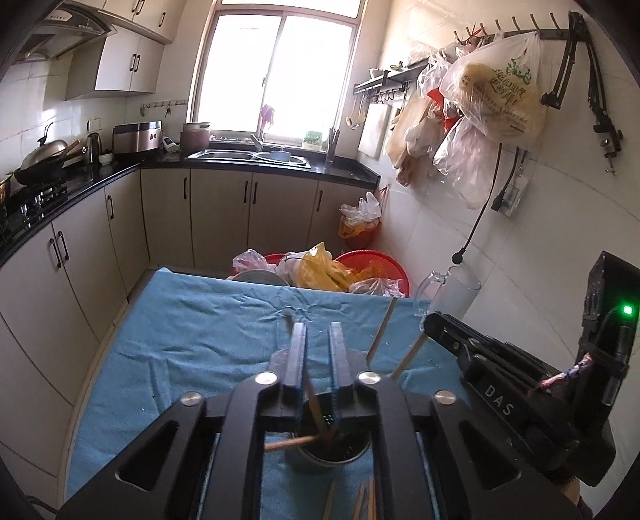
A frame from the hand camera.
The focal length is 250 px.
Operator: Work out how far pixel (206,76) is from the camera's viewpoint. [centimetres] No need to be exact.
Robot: Around 133 centimetres.
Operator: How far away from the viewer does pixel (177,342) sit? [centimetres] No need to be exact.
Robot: Close to 34 centimetres.
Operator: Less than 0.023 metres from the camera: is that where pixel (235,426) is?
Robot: No
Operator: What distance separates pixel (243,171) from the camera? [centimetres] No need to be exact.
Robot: Close to 122 centimetres.
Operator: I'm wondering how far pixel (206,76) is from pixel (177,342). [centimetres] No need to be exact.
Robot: Somewhere around 198 centimetres.
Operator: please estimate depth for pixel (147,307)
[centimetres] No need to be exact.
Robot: That's 38 centimetres.
